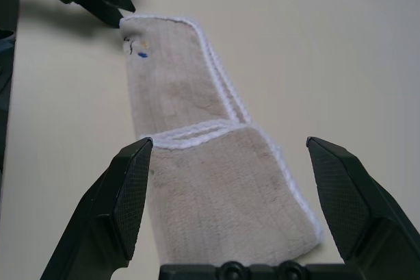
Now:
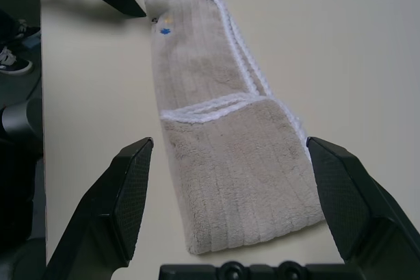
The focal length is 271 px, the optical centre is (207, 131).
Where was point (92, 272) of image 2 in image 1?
on the gripper
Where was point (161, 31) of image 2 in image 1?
[139, 53]
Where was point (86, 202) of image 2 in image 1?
on the gripper
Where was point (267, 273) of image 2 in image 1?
on the gripper
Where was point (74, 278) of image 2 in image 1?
on the gripper
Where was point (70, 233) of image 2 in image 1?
on the gripper
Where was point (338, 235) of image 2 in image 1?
on the gripper
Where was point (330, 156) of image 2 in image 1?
on the gripper
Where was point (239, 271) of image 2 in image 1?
on the gripper
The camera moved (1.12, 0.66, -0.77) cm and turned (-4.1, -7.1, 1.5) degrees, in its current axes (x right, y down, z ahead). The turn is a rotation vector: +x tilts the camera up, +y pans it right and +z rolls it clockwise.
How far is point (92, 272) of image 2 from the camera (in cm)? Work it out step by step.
In image 1: it moves with the camera, so can't triangulate
Depth by eye ≈ 7.2 cm
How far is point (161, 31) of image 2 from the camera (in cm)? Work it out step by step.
In image 1: (139, 53)
Lens distortion: small
Corrected for the turn = (139, 53) rotated by (4.1, 7.1, -1.5) degrees = (170, 35)
Parallax in x = 170 - 161 = 9 px, too small to triangulate
Depth by eye ≈ 29.9 cm
